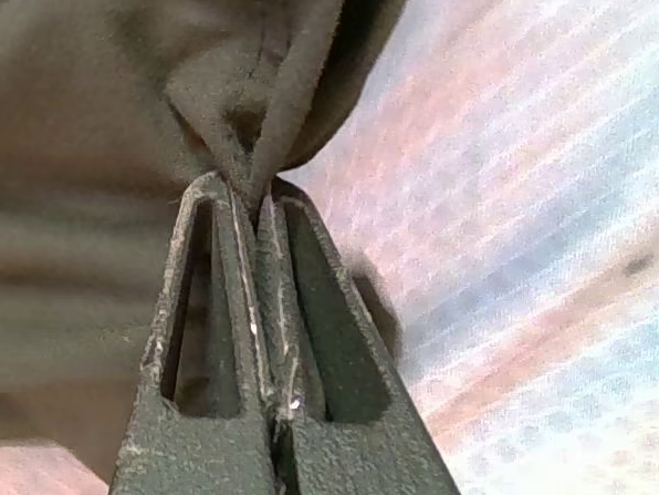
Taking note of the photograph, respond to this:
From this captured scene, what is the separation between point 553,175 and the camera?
185mm

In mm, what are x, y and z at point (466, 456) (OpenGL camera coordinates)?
(35, -55, -204)

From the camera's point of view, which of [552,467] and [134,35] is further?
[552,467]

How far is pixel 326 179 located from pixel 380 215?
17 mm

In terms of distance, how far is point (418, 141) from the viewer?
0.610 feet

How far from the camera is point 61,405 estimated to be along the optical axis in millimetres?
171

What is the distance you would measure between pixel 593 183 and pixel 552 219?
12 mm

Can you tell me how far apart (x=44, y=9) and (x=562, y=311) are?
14.3 cm

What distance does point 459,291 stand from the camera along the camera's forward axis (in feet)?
0.64

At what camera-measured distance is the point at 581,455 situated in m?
0.20

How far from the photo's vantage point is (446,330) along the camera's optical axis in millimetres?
197

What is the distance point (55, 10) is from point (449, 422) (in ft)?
0.47

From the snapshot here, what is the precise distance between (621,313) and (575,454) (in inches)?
1.52

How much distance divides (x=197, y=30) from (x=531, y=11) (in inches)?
3.19

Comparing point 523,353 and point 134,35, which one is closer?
point 134,35

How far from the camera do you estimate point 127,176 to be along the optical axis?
15.6 cm

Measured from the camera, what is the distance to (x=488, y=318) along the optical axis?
19.5cm

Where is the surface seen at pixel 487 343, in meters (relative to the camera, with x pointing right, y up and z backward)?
(0.039, -0.024, -0.197)

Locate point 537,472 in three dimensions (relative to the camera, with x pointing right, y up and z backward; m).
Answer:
(0.052, -0.058, -0.203)

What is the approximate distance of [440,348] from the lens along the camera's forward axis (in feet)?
0.65

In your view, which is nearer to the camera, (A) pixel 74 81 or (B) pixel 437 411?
(A) pixel 74 81
